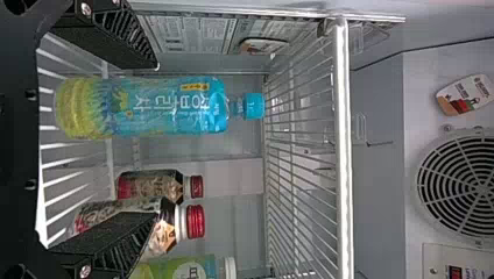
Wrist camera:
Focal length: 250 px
The width of the blue-capped bottle at <157, 107> is 6 centimetres.
The maximum extent of the blue-capped bottle at <157, 107> is roughly 20 centimetres.
